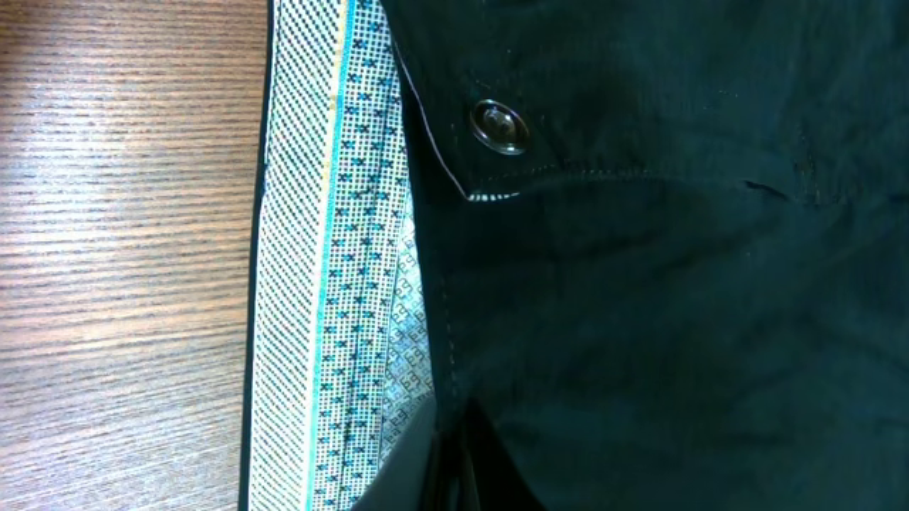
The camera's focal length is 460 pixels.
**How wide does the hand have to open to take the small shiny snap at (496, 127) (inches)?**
0.6 inches

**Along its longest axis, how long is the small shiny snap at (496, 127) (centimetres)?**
2.6 centimetres

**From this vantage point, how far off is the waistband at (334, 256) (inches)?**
5.9 inches

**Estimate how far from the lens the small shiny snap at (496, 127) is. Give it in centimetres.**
16.6 centimetres

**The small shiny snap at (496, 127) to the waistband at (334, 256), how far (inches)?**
2.9 inches

